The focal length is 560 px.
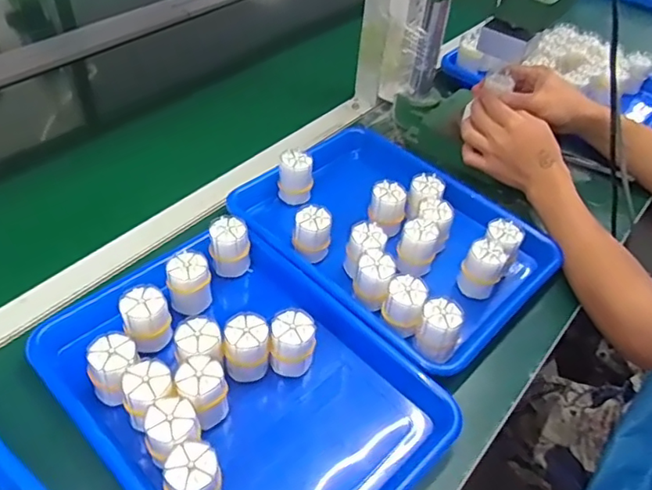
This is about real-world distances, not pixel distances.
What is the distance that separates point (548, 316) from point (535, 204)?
134mm

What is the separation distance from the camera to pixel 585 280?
606 millimetres

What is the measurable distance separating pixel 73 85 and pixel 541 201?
138.2cm

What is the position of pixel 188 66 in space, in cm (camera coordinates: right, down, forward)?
(-46.0, -59.7, 186.7)

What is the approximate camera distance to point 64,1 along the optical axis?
4.520 feet

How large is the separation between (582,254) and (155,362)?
456 millimetres

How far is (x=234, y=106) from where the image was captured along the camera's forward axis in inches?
42.84

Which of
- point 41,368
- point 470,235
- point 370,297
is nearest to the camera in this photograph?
point 41,368

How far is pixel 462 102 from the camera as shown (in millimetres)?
804

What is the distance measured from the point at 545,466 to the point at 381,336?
14.94 inches

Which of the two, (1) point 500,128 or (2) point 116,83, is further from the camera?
(2) point 116,83

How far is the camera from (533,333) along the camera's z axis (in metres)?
0.669

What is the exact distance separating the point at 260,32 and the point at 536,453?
1.455m

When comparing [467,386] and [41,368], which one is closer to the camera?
[41,368]

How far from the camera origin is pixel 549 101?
74.8 centimetres

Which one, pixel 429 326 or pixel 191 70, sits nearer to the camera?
pixel 429 326

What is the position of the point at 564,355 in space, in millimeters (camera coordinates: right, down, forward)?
(407, 189, 949)

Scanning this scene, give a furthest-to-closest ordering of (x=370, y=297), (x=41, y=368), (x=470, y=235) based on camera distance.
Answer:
(x=470, y=235) > (x=370, y=297) > (x=41, y=368)

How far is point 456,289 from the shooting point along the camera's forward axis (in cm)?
61.4

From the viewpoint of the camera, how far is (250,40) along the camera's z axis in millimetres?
1763

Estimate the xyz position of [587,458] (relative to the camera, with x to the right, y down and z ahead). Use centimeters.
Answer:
(33.5, 27.3, 71.3)

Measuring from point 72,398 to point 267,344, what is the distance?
169 millimetres

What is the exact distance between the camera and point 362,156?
76.9cm
